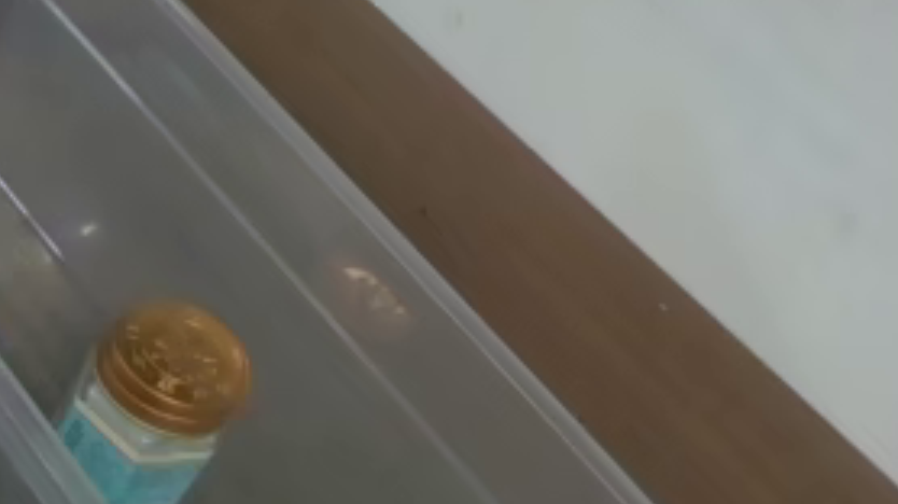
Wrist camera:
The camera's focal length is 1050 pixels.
Is the width of the shiny embossed gold lid over 0.093 metres?
=> nope
The camera is staying still. Which way should the pale blue label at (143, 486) move so it's centred from side to side in the photo?
=> right
Please say which way the shiny embossed gold lid must be moved horizontally for it to be centred in this photo.
=> right
